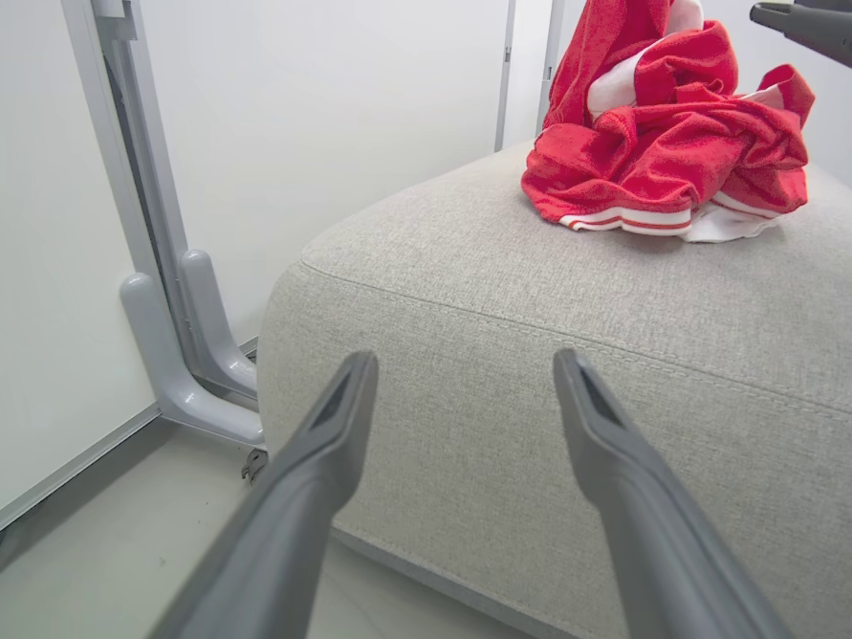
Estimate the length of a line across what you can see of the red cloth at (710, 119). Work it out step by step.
Physical size ≈ 17.5 cm
Endpoints: (549, 109), (801, 126)
Size in the image = √((801 − 549)² + (126 − 109)²) = 253 px
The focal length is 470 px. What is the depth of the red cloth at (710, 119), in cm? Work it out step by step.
Distance = focal length × physical size / size in the image = 470 × 17.5 / 253 = 32.5 cm
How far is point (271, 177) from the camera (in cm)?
65.6
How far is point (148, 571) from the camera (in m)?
0.465
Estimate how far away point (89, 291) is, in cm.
46.2
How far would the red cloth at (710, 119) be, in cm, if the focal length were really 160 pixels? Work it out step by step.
Distance = focal length × physical size / size in the image = 160 × 17.5 / 253 = 11.1 cm
